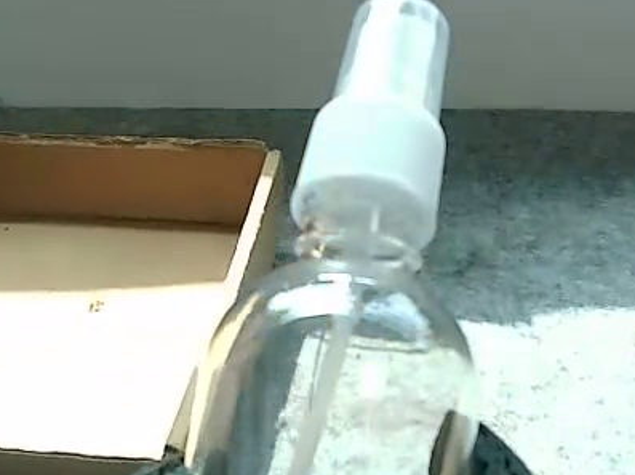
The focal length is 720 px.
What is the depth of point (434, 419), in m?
0.10
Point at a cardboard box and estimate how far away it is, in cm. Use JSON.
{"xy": [23, 301], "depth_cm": 30.3}
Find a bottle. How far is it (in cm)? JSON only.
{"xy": [331, 440], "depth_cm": 10.1}
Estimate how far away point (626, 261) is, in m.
0.33
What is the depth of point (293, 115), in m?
0.44
